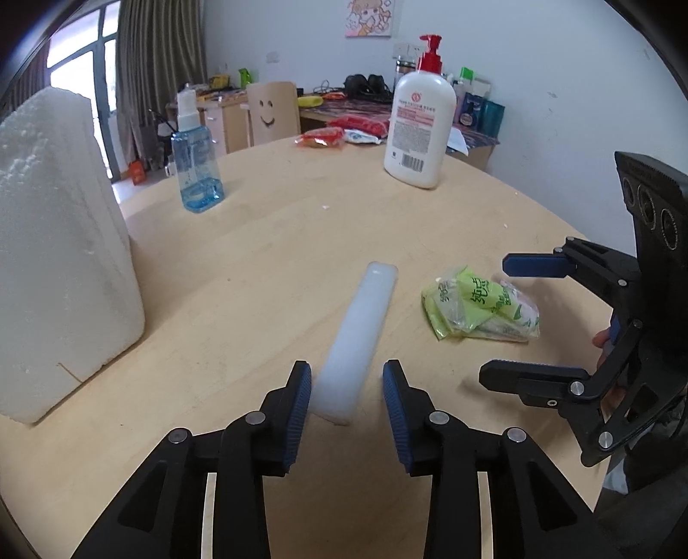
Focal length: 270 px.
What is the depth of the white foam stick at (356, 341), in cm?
15.1
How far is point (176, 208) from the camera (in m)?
0.24
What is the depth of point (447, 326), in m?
0.15
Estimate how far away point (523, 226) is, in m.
0.27
